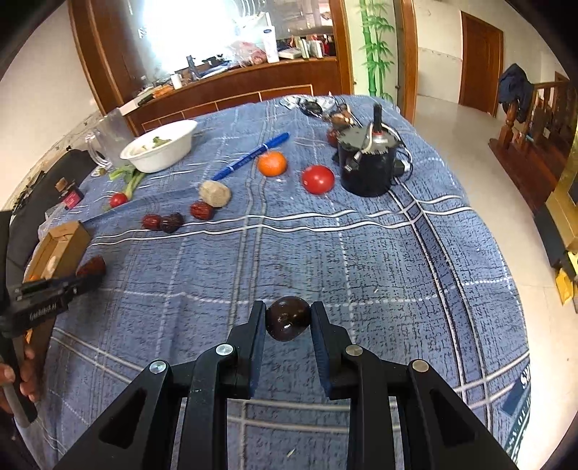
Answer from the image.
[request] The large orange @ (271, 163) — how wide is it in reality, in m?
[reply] Around 0.034 m across.
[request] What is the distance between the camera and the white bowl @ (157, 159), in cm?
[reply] Around 29.7 cm.
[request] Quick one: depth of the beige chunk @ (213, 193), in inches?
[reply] Approximately 8.7 in.
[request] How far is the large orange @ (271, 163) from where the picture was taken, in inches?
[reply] 9.5 in from the camera.
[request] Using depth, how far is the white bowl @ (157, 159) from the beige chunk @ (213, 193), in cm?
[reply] Around 17.6 cm, point to point.
